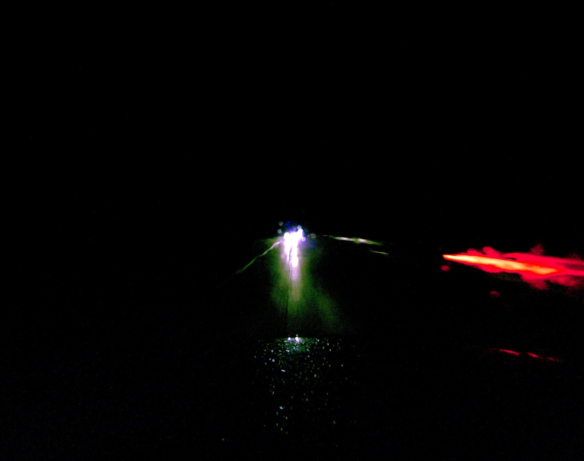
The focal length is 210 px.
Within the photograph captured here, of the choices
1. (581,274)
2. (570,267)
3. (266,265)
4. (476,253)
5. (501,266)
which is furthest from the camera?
(266,265)

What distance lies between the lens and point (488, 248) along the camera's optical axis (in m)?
3.46

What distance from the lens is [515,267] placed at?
114 inches

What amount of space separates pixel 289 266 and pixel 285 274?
63.7 inches

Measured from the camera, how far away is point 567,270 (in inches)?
96.3

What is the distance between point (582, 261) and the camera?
2448 mm

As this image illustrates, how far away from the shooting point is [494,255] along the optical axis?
325 cm

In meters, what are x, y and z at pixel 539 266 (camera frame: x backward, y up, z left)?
(-2.66, -0.44, -3.20)

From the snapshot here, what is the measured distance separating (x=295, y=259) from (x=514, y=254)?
963cm

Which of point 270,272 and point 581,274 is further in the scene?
point 270,272

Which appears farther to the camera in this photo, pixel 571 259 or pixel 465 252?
pixel 465 252

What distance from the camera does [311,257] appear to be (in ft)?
41.2

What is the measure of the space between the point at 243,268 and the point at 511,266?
318 inches

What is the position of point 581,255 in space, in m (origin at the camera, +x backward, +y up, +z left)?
(-2.65, -0.30, -3.72)

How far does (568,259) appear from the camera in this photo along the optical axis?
245cm

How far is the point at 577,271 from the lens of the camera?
241cm

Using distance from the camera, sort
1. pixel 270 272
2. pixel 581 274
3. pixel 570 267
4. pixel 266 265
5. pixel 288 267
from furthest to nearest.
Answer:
pixel 266 265 → pixel 288 267 → pixel 270 272 → pixel 570 267 → pixel 581 274

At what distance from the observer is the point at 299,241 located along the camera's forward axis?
105 ft

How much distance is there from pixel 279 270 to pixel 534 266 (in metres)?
7.20

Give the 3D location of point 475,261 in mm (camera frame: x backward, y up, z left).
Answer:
(-3485, -483, -3097)

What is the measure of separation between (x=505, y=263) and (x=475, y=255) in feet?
1.54

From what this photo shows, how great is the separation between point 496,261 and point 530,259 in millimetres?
385
